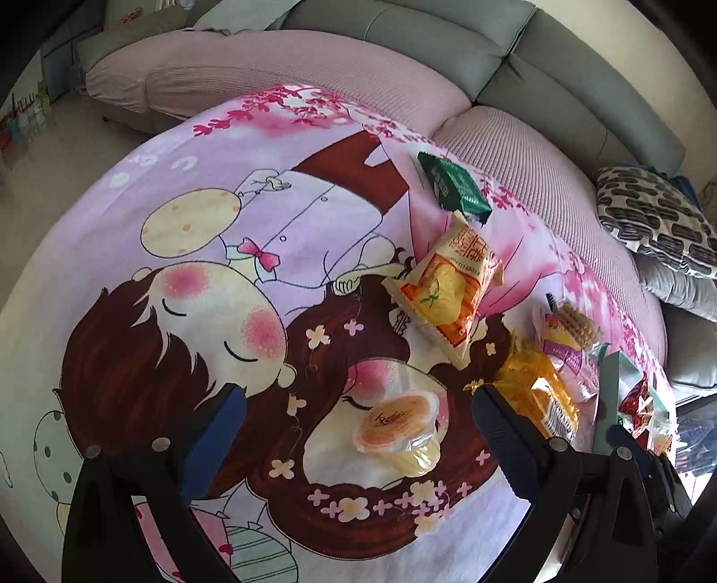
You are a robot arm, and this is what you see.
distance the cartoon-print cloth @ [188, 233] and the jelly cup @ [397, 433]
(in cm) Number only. 16.3
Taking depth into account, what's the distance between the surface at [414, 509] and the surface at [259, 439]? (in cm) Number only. 9.7
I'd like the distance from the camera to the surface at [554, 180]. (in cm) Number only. 37.3
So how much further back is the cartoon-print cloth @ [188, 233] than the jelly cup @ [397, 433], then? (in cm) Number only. 2.8
